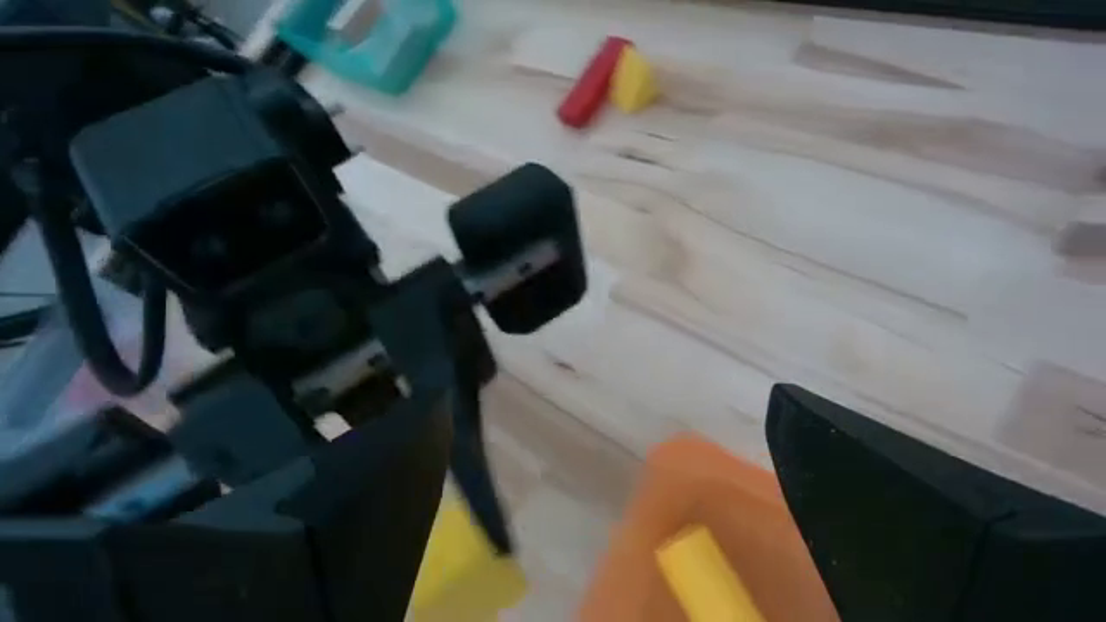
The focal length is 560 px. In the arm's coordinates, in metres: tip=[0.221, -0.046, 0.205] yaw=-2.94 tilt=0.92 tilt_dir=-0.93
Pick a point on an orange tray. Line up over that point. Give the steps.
Orange tray: at (693, 517)
Where the gripper would land: (791, 516)
Gap right in the picture ≈ -0.049 m
Gap up in the picture ≈ 0.002 m
Picture right, in the arm's axes = (cos(yaw), sin(yaw)) = (cos(-2.94), sin(-2.94)) = (-0.980, -0.200)
Picture up, in the arm's axes = (-sin(yaw), cos(yaw)) = (0.200, -0.980)
Move = gap right × picture right + gap up × picture up = -0.049 × (-0.980, -0.200) + 0.002 × (0.200, -0.980) = (0.048, 0.008) m
New position = tip + move = (0.221, -0.046) + (0.048, 0.008) = (0.269, -0.038) m
Distance to move = √(0.048² + 0.008²) = 0.049 m
Lined up before moving (within 0.02 m)? 0.049 ≥ 0.02, so no
